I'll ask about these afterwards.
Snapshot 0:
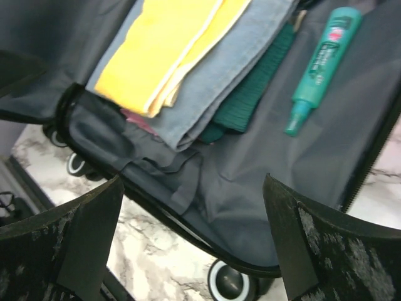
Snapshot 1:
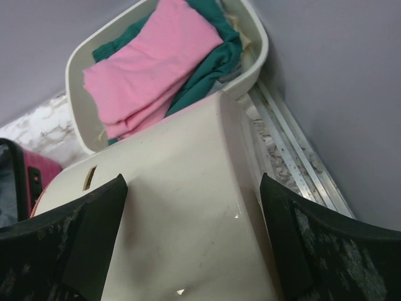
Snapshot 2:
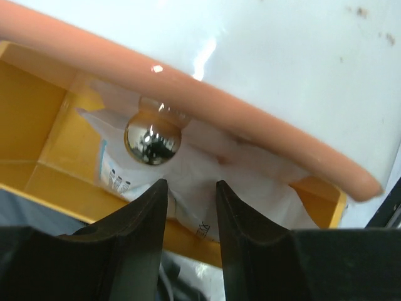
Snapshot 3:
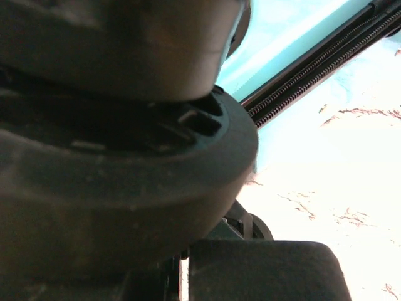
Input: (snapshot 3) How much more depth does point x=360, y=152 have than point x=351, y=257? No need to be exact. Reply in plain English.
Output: About 31 mm.
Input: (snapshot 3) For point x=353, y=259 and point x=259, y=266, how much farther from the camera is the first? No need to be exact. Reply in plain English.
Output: Depth difference is 176 mm.
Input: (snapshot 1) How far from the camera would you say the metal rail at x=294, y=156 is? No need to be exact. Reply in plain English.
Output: 388 mm.
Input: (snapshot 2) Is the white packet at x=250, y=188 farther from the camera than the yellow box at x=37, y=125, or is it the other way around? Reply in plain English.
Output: That would be the yellow box.
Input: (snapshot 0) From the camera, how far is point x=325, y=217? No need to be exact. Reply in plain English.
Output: 84 mm or so.
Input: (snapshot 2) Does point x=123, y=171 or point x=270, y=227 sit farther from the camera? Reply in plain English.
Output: Point x=123, y=171 lies farther out.
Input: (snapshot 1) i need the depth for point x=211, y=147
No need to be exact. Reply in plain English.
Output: Somewhere near 147 mm.
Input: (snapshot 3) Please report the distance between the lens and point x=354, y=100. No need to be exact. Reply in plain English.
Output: It's about 259 mm away.
